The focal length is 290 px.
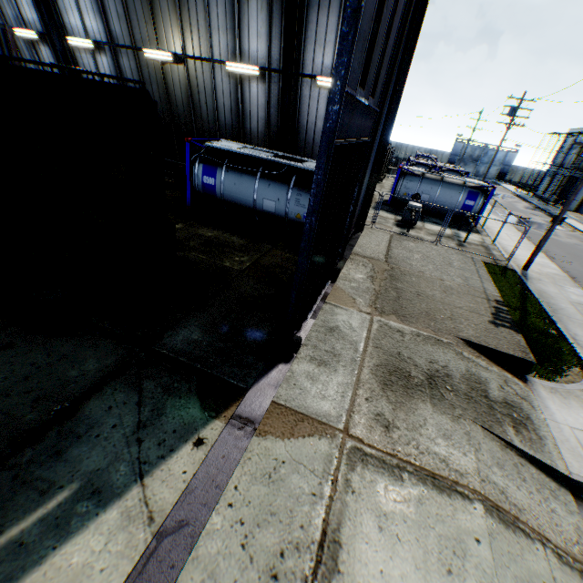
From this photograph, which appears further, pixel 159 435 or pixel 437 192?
pixel 437 192

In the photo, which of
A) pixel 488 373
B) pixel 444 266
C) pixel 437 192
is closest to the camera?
pixel 488 373

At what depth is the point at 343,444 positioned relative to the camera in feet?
16.5

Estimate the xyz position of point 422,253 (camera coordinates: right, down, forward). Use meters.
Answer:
(6.23, -1.80, 13.89)

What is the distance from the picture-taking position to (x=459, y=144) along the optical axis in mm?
58906

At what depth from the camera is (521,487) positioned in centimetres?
520

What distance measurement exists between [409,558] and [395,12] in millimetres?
9464

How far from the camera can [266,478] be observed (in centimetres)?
437

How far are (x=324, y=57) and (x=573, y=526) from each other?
50.4 ft

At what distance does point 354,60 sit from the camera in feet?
13.8

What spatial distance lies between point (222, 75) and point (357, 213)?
29.3 feet

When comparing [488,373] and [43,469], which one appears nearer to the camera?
[43,469]

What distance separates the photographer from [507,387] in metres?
7.39

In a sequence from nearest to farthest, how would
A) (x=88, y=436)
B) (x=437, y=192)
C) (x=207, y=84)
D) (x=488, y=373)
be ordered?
(x=88, y=436), (x=488, y=373), (x=207, y=84), (x=437, y=192)

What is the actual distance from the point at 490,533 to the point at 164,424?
17.1ft

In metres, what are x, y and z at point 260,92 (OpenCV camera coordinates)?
(-1.40, -9.11, 13.34)

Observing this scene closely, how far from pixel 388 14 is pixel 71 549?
369 inches

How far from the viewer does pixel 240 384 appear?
5738 millimetres

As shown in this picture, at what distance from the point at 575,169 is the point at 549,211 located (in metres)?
9.37

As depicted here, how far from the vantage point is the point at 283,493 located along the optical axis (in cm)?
424

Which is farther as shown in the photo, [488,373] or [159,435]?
[488,373]

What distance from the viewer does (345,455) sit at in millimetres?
4863

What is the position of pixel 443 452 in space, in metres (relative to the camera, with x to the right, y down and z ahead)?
(2.71, 2.87, 5.21)
